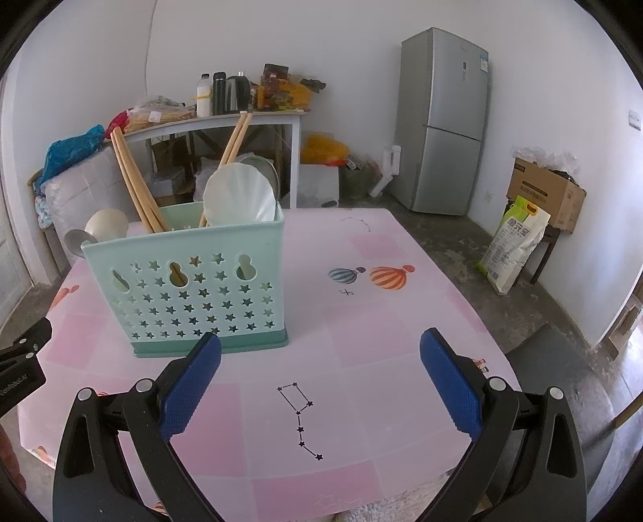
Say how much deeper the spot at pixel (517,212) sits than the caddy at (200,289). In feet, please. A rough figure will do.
3
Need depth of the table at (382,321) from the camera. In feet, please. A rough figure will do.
1
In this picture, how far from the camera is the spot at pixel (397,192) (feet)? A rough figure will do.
7
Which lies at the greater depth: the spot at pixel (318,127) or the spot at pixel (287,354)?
spot at pixel (318,127)
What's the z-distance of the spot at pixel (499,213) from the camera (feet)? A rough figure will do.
5
